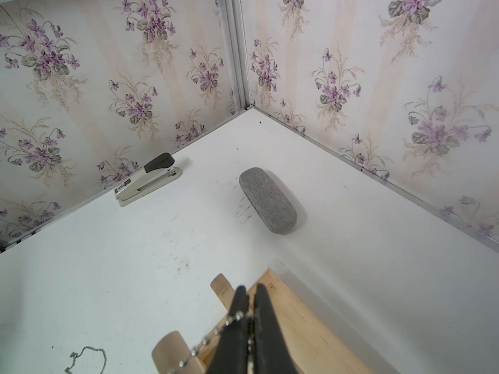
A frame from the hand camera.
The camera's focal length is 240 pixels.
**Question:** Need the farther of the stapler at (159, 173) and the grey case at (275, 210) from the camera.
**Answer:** The stapler.

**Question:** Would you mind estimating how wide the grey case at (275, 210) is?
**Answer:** 6.0 centimetres.

